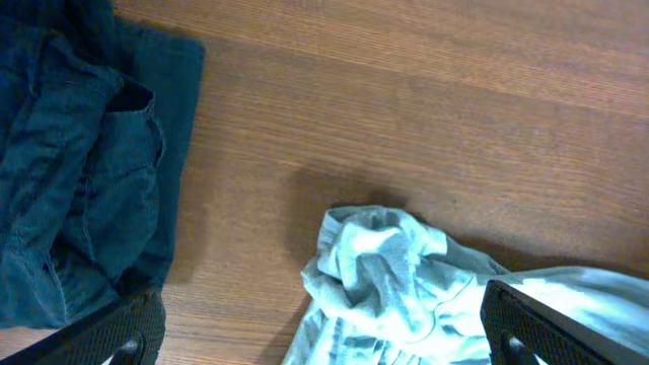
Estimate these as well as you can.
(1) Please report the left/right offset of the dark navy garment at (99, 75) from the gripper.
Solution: Left: 14.4 cm.
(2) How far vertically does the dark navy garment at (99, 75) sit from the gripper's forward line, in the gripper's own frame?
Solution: Up: 4.2 cm.
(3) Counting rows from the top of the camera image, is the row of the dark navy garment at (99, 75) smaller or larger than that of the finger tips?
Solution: Smaller.
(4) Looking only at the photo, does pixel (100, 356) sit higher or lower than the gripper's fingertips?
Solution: Lower.
